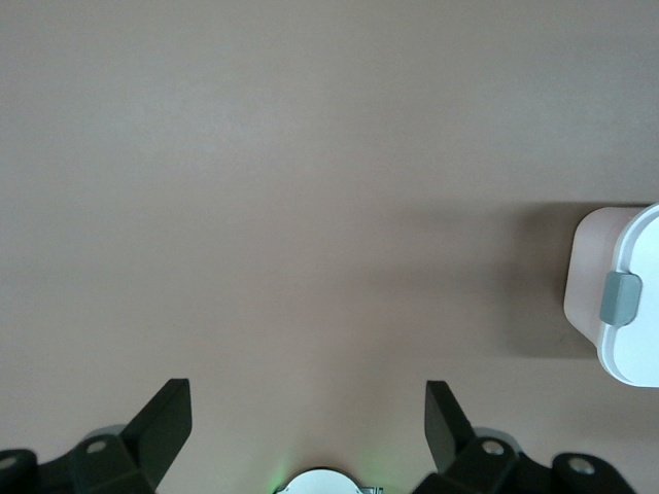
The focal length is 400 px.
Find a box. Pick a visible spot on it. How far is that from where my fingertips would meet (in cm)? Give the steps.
Where the fingertips would meet: at (307, 402), depth ≈ 16.4 cm
Box: at (629, 300), depth ≈ 46.6 cm
Ahead = object depth - fingertip depth = 46.6 - 16.4 = 30.2 cm
Right of the fingertips ≈ 36.1 cm
Down from the fingertips ≈ -0.5 cm
Distance = sqrt(ahead^2 + right^2 + down^2) = sqrt(30.2^2 + 36.1^2 + (-0.5)^2) = 47.1 cm
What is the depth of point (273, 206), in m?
0.607
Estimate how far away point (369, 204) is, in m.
0.605
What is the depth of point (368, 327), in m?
0.650
